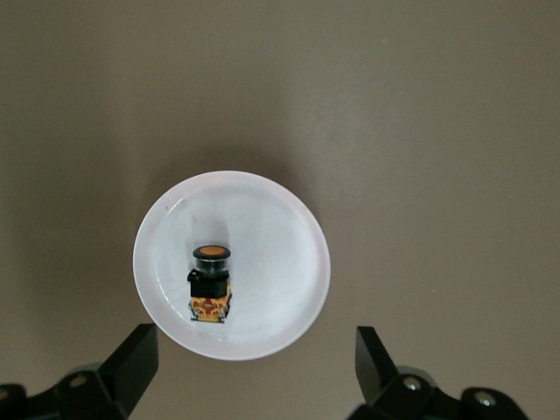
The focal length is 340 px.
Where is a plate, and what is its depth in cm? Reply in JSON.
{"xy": [241, 212], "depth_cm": 31.8}
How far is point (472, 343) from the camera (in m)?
0.343
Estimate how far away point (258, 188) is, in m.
0.309
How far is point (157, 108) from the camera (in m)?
0.310
